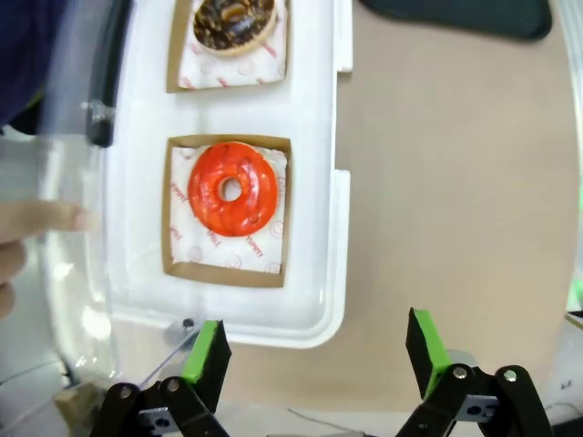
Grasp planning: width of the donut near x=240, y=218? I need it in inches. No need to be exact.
3 in

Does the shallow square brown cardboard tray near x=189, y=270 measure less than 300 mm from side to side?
Yes

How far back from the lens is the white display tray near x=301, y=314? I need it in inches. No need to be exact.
13 in

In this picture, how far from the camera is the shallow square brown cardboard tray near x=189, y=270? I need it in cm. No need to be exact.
34 cm

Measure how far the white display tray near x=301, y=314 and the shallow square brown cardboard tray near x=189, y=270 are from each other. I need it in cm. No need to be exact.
13 cm

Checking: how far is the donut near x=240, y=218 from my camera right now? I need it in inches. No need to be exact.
12 in

